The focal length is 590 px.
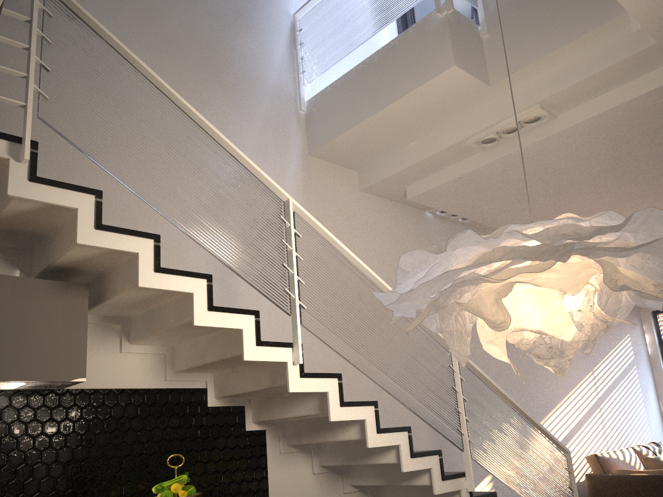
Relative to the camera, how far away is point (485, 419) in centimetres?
430

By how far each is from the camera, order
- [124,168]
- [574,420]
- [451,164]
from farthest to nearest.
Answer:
[574,420], [451,164], [124,168]

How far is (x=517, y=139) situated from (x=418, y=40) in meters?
1.12

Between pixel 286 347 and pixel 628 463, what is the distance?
548 cm

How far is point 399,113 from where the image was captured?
4677mm

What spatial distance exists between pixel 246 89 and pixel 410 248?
2.18 m

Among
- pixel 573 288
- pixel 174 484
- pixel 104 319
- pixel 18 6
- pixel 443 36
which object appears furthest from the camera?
pixel 443 36

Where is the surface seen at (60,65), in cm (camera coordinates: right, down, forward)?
(-127, -86, 282)

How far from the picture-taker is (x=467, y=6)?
605 cm

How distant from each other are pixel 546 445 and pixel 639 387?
4924mm

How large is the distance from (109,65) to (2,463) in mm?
2101

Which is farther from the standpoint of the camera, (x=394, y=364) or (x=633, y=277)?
(x=394, y=364)

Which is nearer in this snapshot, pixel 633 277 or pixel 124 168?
pixel 633 277

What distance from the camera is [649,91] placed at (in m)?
4.04

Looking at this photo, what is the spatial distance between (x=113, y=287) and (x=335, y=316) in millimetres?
1282

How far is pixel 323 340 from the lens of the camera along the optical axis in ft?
11.3

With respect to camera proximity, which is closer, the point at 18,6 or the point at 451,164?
the point at 18,6

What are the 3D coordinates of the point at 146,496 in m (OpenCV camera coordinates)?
(-1.10, 1.47, 3.39)

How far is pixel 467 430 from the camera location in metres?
4.09

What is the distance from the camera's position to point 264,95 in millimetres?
5064

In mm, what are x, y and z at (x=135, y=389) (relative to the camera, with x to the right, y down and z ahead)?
(-1196, 860, 3544)

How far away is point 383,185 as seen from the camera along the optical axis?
5.48 m

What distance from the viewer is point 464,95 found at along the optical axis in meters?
4.50
